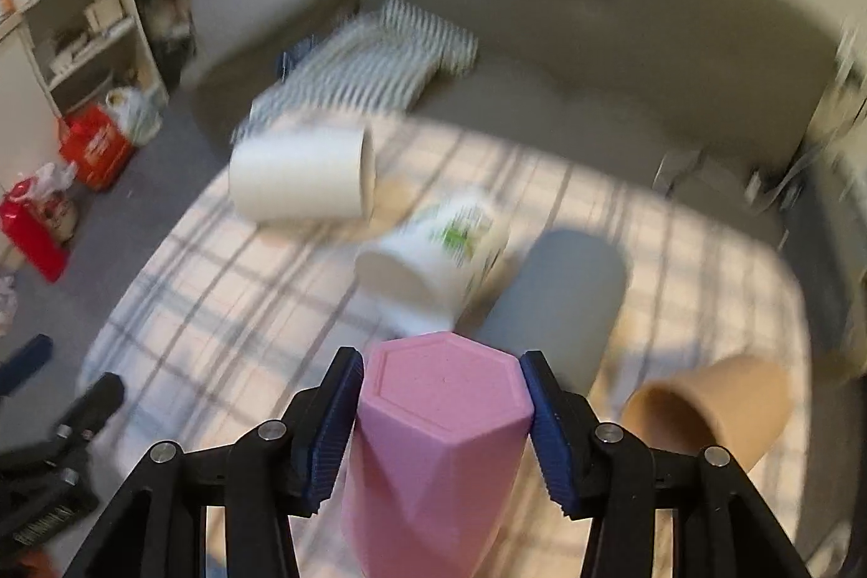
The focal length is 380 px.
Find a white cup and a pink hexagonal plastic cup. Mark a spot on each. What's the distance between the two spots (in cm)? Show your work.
White cup: at (421, 274), depth: about 20.0 cm
Pink hexagonal plastic cup: at (446, 409), depth: about 9.6 cm
Offset in the image plane: about 3.3 cm
Depth offset = 20.0 - 9.6 = 10.4 cm
Distance = sqrt(offset in the image plane^2 + depth offset^2) = sqrt(3.3^2 + 10.4^2) = 10.9 cm
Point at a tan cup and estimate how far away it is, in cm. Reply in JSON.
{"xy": [733, 403], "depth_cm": 14.3}
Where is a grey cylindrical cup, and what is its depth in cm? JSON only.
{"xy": [560, 307], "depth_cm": 18.8}
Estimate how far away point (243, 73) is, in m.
0.681
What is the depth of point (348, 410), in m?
0.095
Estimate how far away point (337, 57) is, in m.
0.719
